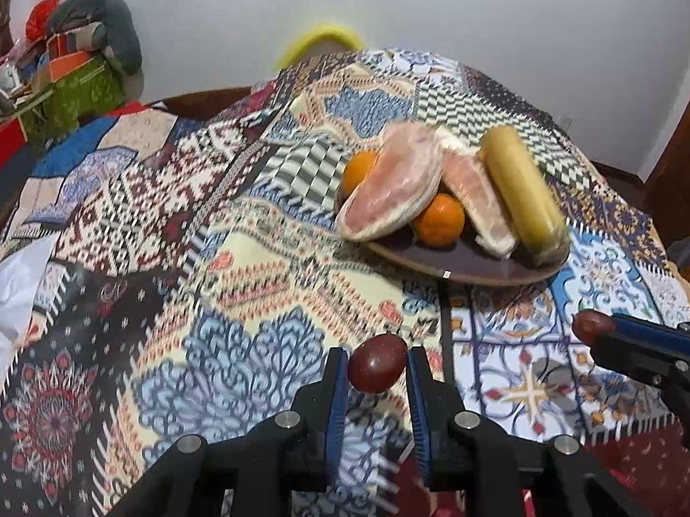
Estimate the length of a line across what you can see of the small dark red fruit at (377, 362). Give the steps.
True size: about 2.2 cm
Edge pixels: (377, 335), (377, 393)
Size in pixels = 393 - 335 = 58 px
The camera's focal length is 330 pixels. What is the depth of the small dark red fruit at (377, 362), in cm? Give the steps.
Depth = focal length * true size / size in pixels = 330 * 2.2 / 58 = 12.5 cm
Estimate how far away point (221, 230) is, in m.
0.191
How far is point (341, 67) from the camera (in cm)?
48.0
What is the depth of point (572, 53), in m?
1.106
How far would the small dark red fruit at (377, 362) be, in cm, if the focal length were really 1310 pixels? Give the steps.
Depth = focal length * true size / size in pixels = 1310 * 2.2 / 58 = 49.7 cm
